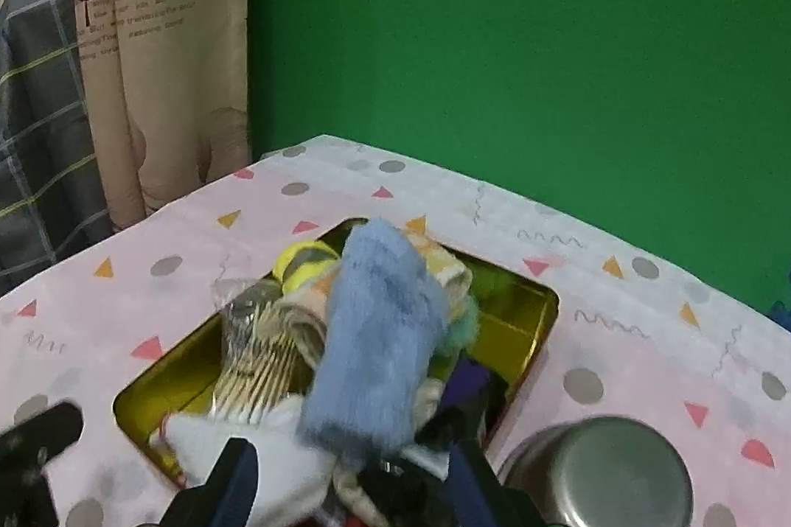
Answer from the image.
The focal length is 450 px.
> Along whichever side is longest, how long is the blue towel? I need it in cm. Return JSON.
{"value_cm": 10.2}
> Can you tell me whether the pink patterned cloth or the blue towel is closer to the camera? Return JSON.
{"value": "blue towel"}
